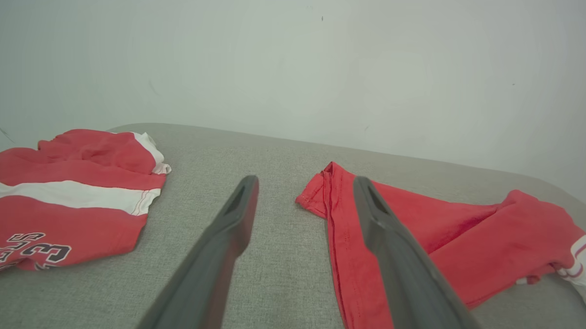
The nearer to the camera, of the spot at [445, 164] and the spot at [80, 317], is the spot at [80, 317].
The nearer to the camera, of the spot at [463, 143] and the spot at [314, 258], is the spot at [314, 258].
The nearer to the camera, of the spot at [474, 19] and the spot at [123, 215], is the spot at [123, 215].
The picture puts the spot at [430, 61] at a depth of 24.5 inches.
